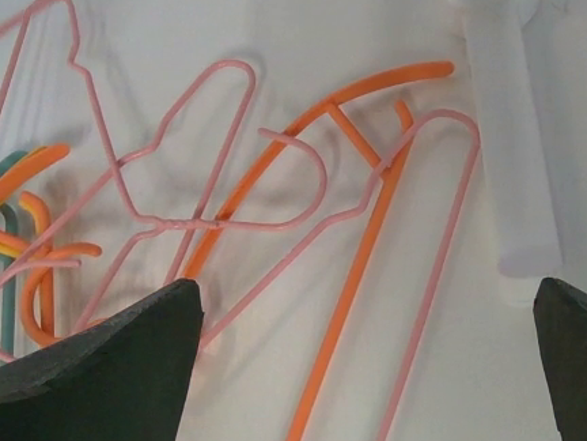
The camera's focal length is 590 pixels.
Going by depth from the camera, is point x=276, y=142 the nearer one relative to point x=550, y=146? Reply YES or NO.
NO
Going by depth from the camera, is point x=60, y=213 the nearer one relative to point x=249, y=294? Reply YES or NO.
NO
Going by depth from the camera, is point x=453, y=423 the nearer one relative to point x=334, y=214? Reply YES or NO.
YES
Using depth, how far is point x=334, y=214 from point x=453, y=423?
12.3 centimeters
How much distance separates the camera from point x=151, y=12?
43.3 centimeters
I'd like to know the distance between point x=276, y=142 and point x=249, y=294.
8.7 centimeters
